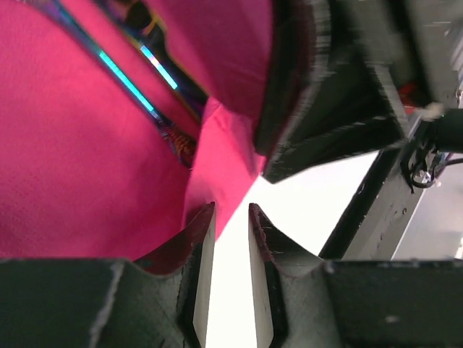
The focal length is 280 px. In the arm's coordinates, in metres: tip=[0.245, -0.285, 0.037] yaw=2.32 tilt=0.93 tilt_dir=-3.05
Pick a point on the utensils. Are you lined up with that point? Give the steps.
Utensils: pixel (130, 83)
Going straight down, the gripper lands at: (197, 197)
Error right in the image: about -0.037 m
Error up in the image: about 0.064 m
Image right, in the arm's axes = (cos(yaw), sin(yaw)) = (cos(2.32), sin(2.32)) = (-0.681, 0.732)
Image up, in the arm's axes = (-sin(yaw), cos(yaw)) = (-0.732, -0.681)
Move = error right * image right + error up * image up = -0.037 * (-0.681, 0.732) + 0.064 * (-0.732, -0.681) = (-0.022, -0.071) m
New position = tip + move = (0.245, -0.285) + (-0.022, -0.071) = (0.223, -0.356) m
Distance to move = sqrt((-0.022)^2 + (-0.071)^2) = 0.074 m
Lined up (within 0.02 m)? 0.074 >= 0.02, so no
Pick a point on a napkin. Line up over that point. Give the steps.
Napkin: pixel (72, 167)
Going straight down, the gripper lands at: (197, 197)
Error right in the image: about -0.066 m
Error up in the image: about 0.026 m
Image right, in the arm's axes = (cos(yaw), sin(yaw)) = (cos(2.32), sin(2.32)) = (-0.681, 0.732)
Image up, in the arm's axes = (-sin(yaw), cos(yaw)) = (-0.732, -0.681)
Move = error right * image right + error up * image up = -0.066 * (-0.681, 0.732) + 0.026 * (-0.732, -0.681) = (0.026, -0.066) m
New position = tip + move = (0.245, -0.285) + (0.026, -0.066) = (0.271, -0.351) m
Distance to move = sqrt(0.026^2 + (-0.066)^2) = 0.071 m
Lined up already (within 0.02 m)? 0.071 >= 0.02, so no
